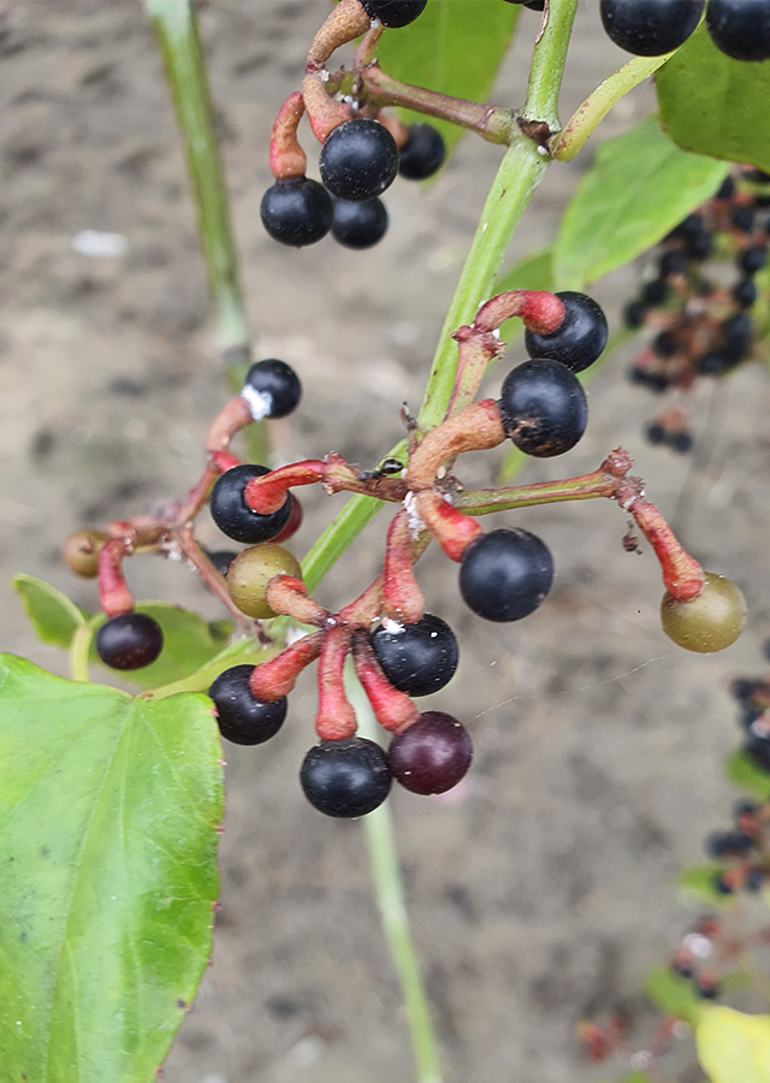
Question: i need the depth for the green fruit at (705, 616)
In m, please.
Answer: 0.107 m.

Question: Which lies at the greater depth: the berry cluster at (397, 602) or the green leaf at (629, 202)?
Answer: The green leaf.

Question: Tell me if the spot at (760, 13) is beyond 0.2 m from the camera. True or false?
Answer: False.

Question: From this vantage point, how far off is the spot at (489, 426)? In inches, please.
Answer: 3.8 in.

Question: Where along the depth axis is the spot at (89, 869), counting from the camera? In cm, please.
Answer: 11.3 cm.

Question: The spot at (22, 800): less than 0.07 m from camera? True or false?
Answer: False.

